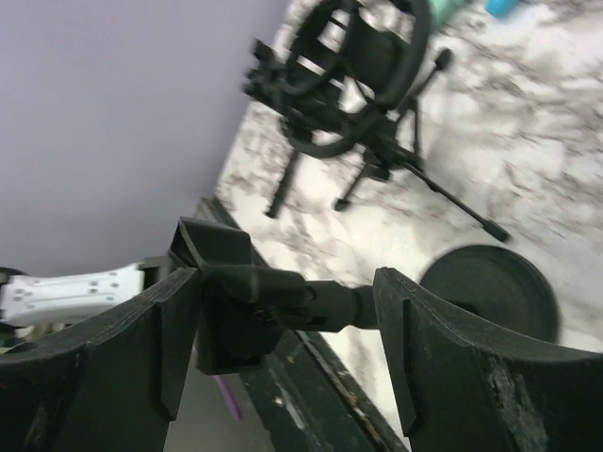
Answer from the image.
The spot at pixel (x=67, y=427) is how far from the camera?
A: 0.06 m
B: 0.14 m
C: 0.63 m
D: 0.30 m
A
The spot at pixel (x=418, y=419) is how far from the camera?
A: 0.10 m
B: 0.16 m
A
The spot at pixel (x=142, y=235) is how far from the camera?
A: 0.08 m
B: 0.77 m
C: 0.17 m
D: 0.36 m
B
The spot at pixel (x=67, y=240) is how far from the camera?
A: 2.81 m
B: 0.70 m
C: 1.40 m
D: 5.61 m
B
